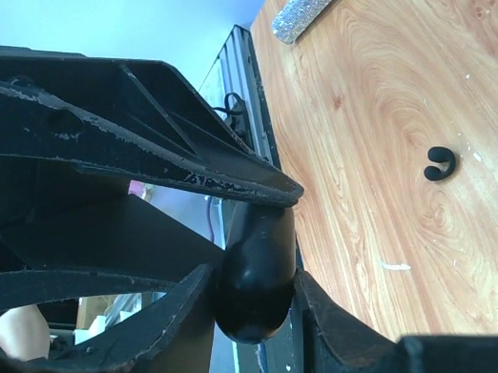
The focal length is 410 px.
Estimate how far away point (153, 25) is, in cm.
76.6
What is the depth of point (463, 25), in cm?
33.3
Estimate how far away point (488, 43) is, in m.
0.309
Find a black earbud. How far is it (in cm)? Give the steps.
Position in the image: (441, 155)
Edges: (438, 181), (444, 147)
Size in pixels = sqrt((444 - 438)^2 + (181 - 147)^2) = 35 px
Actual size ≈ 2.6 cm
Distance = focal length * actual size / size in pixels = 410 * 2.6 / 35 = 30.5 cm
